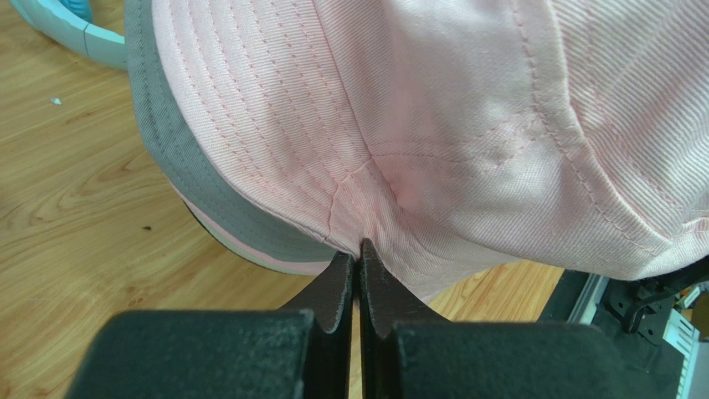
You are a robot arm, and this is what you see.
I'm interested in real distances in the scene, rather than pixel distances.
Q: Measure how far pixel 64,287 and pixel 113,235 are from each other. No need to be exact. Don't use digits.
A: Forty-eight millimetres.
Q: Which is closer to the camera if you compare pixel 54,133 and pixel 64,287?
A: Pixel 64,287.
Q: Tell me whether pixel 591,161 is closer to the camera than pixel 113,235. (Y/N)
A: Y.
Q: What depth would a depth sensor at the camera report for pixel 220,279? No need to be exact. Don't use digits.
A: Two hundred ninety-nine millimetres.
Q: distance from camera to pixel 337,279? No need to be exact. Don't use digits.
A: One hundred one millimetres.
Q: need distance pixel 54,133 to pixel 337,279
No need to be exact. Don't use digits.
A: Three hundred forty-eight millimetres.
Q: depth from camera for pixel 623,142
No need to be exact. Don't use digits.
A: Ninety-five millimetres.
